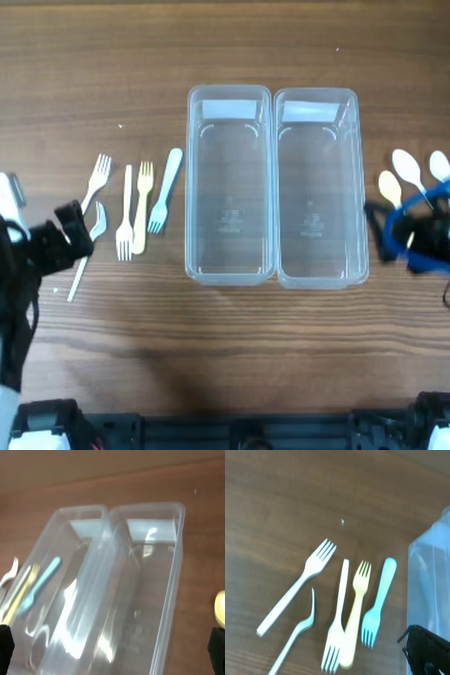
Taken left-right from the claw, the forks at (357, 605) is located 2.7 inches right.
To be in line with the bent white fork at (298, 631), the fingertips should slide 0.7 inches left.
Only counting the approach direction, the forks at (357, 605) is forward of the fingertip plane by 6.9 inches.
Measured along the approach axis, the fingertips are short of the bent white fork at (298, 631) by 5.2 inches.
